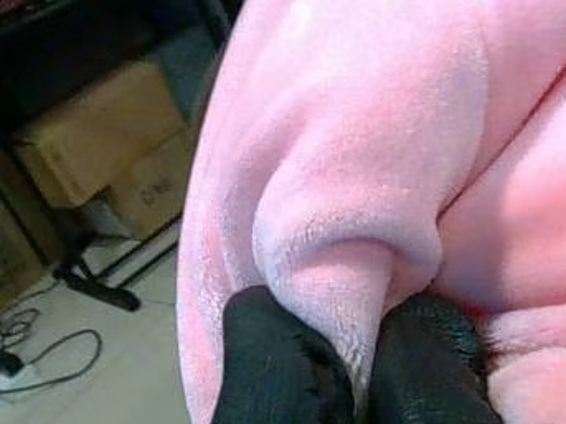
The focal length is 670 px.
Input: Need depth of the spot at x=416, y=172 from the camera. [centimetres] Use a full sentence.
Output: The spot at x=416, y=172 appears at a camera distance of 7.9 cm.
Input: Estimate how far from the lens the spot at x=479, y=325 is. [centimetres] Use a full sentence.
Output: Relative to the camera, the spot at x=479, y=325 sits at a depth of 8.8 cm.
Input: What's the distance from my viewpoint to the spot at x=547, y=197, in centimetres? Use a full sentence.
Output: The range from the camera to the spot at x=547, y=197 is 8.6 cm.
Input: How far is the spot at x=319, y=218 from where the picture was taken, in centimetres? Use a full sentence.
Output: The distance from the camera to the spot at x=319, y=218 comes out to 7.5 cm.
